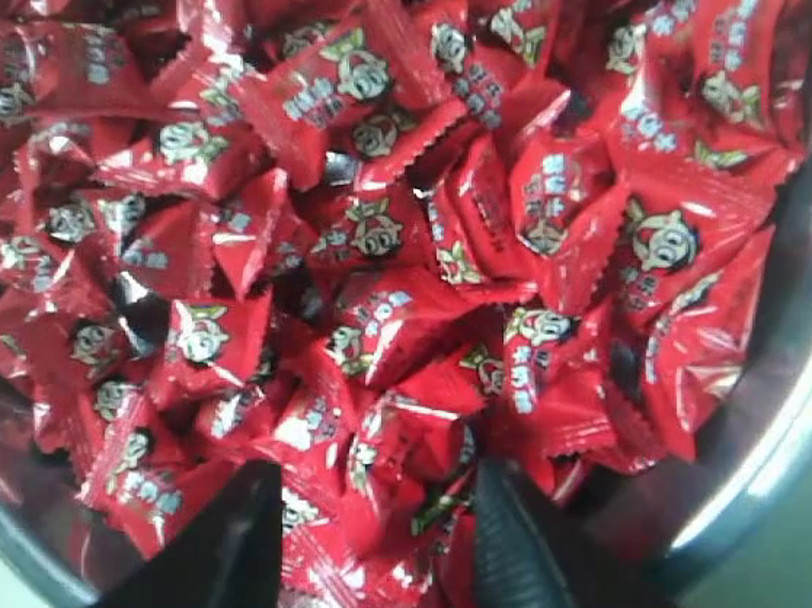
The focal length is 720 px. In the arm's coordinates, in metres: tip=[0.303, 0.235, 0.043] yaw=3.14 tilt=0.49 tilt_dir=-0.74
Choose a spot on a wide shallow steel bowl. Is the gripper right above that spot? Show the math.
Wide shallow steel bowl: pixel (671, 520)
Spot straight below the gripper: (429, 471)
Error right in the picture ≈ 0.045 m
Error up in the picture ≈ -0.003 m
Picture right, in the arm's axes = (cos(yaw), sin(yaw)) = (cos(3.14), sin(3.14)) = (-1.000, 0.002)
Picture up, in the arm's axes = (-sin(yaw), cos(yaw)) = (-0.002, -1.000)
Move = error right * picture right + error up * picture up = 0.045 * (-1.000, 0.002) + (-0.003) * (-0.002, -1.000) = (-0.045, 0.003) m
New position = tip + move = (0.303, 0.235) + (-0.045, 0.003) = (0.258, 0.238) m
Distance to move = sqrt((-0.045)^2 + 0.003^2) = 0.045 m
Lined up (within 0.02 m)? 0.045 >= 0.02, so no
